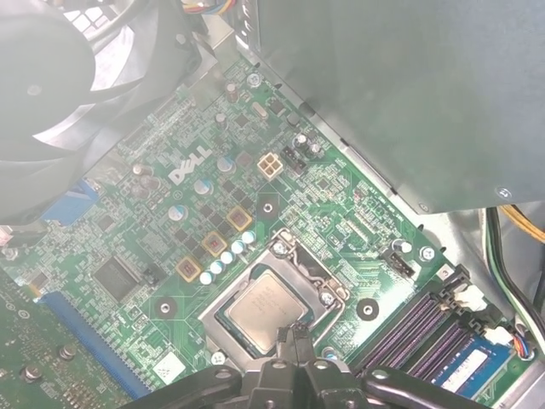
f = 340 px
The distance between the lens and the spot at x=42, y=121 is 9.6cm.
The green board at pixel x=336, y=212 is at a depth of 18.2cm.
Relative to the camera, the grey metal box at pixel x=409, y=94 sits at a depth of 11.5cm.
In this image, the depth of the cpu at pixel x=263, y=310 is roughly 17.1cm.
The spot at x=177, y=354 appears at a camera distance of 17.5cm.
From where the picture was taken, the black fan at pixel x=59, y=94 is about 9.2cm away.
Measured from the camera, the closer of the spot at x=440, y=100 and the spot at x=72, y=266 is the spot at x=440, y=100.
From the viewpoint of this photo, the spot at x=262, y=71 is 19.4cm away.
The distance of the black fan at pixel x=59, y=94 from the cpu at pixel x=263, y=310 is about 12.7cm.
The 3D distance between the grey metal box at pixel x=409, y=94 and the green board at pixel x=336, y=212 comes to 8.0cm.
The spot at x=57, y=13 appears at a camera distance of 8.1cm.
